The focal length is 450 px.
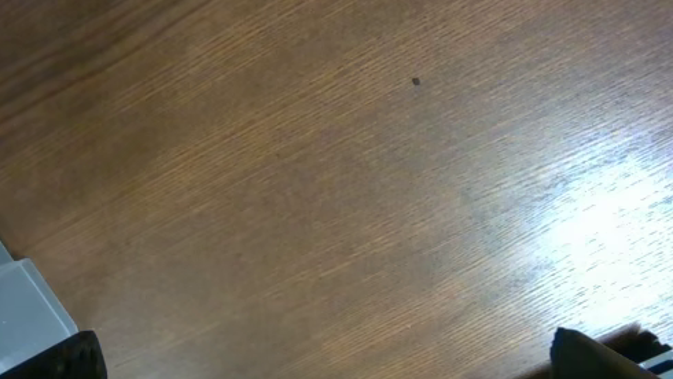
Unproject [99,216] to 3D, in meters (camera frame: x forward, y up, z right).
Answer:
(0.286, -0.018, -0.156)

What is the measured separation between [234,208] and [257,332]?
0.291 ft

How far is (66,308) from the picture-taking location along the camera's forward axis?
298 millimetres

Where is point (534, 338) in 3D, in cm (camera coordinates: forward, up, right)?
(30.4, -10.0, 13.3)

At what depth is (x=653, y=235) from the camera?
0.290 meters

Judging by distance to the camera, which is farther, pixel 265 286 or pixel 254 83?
pixel 265 286

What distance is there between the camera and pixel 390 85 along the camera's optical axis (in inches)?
10.68

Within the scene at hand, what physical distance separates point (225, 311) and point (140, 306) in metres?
0.059

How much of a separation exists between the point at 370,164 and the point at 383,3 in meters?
0.095

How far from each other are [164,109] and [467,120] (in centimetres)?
18.7

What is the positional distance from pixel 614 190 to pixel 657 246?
4.8 cm

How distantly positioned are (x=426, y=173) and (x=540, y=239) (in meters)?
0.086

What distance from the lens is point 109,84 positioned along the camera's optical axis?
0.884 ft

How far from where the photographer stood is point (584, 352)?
0.277ft

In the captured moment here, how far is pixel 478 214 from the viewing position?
28.7 centimetres

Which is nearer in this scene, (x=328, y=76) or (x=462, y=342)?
(x=328, y=76)

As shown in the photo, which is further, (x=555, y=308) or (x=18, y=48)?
(x=555, y=308)

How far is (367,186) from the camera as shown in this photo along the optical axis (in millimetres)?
283

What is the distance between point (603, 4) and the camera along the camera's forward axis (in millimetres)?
263

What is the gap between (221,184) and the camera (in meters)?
0.282

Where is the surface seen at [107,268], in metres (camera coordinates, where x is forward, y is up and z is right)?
(0.293, -0.053, -0.154)
